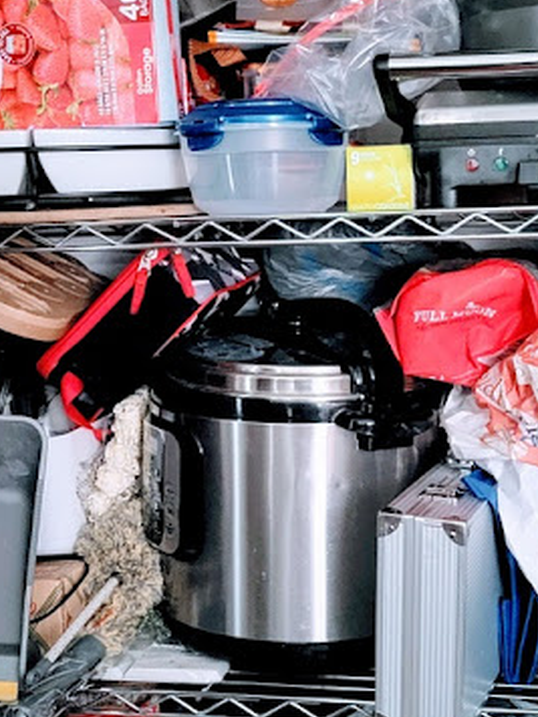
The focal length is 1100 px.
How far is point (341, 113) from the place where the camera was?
4.46 feet

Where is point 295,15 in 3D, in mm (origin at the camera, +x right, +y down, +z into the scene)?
(36, -468, 1512)

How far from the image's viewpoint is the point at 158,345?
1.49 metres

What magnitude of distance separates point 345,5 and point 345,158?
0.20m

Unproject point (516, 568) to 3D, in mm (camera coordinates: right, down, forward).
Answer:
(325, 276, 1424)

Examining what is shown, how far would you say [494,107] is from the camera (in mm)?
1276

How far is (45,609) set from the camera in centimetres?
151

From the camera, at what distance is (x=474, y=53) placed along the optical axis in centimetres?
124

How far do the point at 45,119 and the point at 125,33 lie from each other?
5.8 inches

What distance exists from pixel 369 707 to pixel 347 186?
2.21ft

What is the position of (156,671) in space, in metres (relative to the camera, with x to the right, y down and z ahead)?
(-0.15, 0.42, 1.48)

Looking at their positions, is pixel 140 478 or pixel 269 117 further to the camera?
pixel 140 478

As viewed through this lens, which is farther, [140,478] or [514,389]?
[140,478]

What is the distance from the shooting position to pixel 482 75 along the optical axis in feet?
4.23

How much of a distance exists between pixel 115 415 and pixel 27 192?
1.09 feet

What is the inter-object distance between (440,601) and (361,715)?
0.87ft

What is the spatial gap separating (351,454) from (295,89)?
0.46 meters

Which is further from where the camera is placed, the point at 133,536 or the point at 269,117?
the point at 133,536

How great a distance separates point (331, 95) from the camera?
1.36 metres

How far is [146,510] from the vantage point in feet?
5.03

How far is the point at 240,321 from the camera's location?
1558mm
